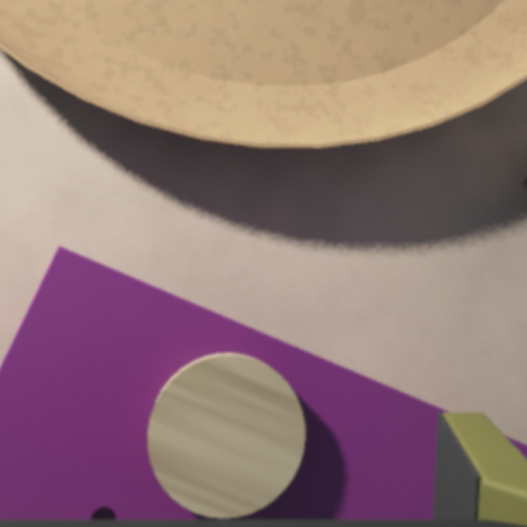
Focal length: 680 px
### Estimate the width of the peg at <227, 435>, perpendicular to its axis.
1.4 in

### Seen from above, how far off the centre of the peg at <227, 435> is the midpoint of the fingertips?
0.2 in

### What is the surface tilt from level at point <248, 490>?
0°

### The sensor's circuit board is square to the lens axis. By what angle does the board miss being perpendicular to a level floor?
83°

